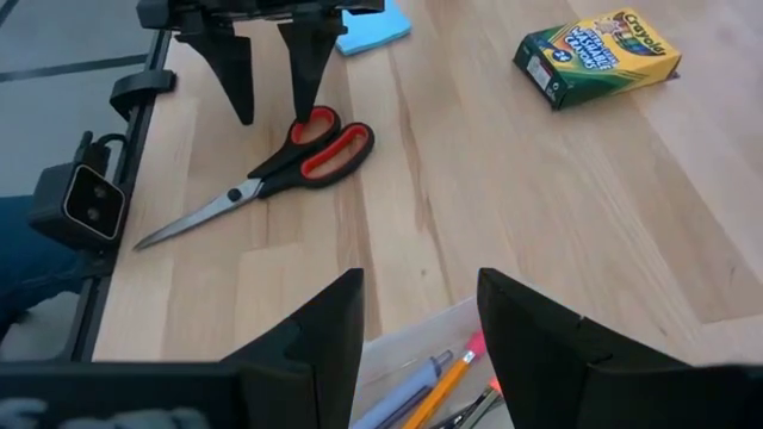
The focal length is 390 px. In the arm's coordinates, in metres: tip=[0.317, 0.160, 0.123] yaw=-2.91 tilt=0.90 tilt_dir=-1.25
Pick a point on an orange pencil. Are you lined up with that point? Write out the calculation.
Orange pencil: pixel (475, 346)
Where the gripper would land if it went straight down: (427, 363)
Error right in the picture ≈ 0.028 m
Error up in the picture ≈ 0.009 m
Picture right, in the arm's axes = (cos(yaw), sin(yaw)) = (cos(-2.91), sin(-2.91)) = (-0.973, -0.230)
Picture up, in the arm's axes = (-sin(yaw), cos(yaw)) = (0.230, -0.973)
Move = error right × picture right + error up × picture up = 0.028 × (-0.973, -0.230) + 0.009 × (0.230, -0.973) = (-0.025, -0.015) m
New position = tip + move = (0.317, 0.160) + (-0.025, -0.015) = (0.292, 0.145) m
Distance to move = √((-0.025)² + (-0.015)²) = 0.029 m
Lined up (within 0.02 m)? 0.029 ≥ 0.02, so no
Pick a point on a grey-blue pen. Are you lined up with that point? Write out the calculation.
Grey-blue pen: pixel (422, 380)
Where the gripper would land if it went straight down: (427, 363)
Error right in the picture ≈ -0.003 m
Error up in the picture ≈ -0.009 m
Picture right, in the arm's axes = (cos(yaw), sin(yaw)) = (cos(-2.91), sin(-2.91)) = (-0.973, -0.230)
Picture up, in the arm's axes = (-sin(yaw), cos(yaw)) = (0.230, -0.973)
Move = error right × picture right + error up × picture up = -0.003 × (-0.973, -0.230) + (-0.009) × (0.230, -0.973) = (0.001, 0.009) m
New position = tip + move = (0.317, 0.160) + (0.001, 0.009) = (0.318, 0.169) m
Distance to move = √(0.001² + 0.009²) = 0.009 m
Lined up (within 0.02 m)? 0.009 < 0.02, so yes
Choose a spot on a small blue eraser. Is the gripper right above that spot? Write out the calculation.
Small blue eraser: pixel (377, 29)
Where the gripper would land if it went straight down: (427, 363)
Error right in the picture ≈ -0.030 m
Error up in the picture ≈ 0.314 m
Picture right, in the arm's axes = (cos(yaw), sin(yaw)) = (cos(-2.91), sin(-2.91)) = (-0.973, -0.230)
Picture up, in the arm's axes = (-sin(yaw), cos(yaw)) = (0.230, -0.973)
Move = error right × picture right + error up × picture up = -0.030 × (-0.973, -0.230) + 0.314 × (0.230, -0.973) = (0.101, -0.299) m
New position = tip + move = (0.317, 0.160) + (0.101, -0.299) = (0.418, -0.139) m
Distance to move = √(0.101² + (-0.299)²) = 0.316 m
Lined up (within 0.02 m)? 0.316 ≥ 0.02, so no
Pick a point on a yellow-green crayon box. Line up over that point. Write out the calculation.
Yellow-green crayon box: pixel (602, 55)
Where the gripper would land if it went straight down: (427, 363)
Error right in the picture ≈ 0.156 m
Error up in the picture ≈ 0.231 m
Picture right, in the arm's axes = (cos(yaw), sin(yaw)) = (cos(-2.91), sin(-2.91)) = (-0.973, -0.230)
Picture up, in the arm's axes = (-sin(yaw), cos(yaw)) = (0.230, -0.973)
Move = error right × picture right + error up × picture up = 0.156 × (-0.973, -0.230) + 0.231 × (0.230, -0.973) = (-0.099, -0.261) m
New position = tip + move = (0.317, 0.160) + (-0.099, -0.261) = (0.218, -0.101) m
Distance to move = √((-0.099)² + (-0.261)²) = 0.279 m
Already lined up (within 0.02 m)? 0.279 ≥ 0.02, so no
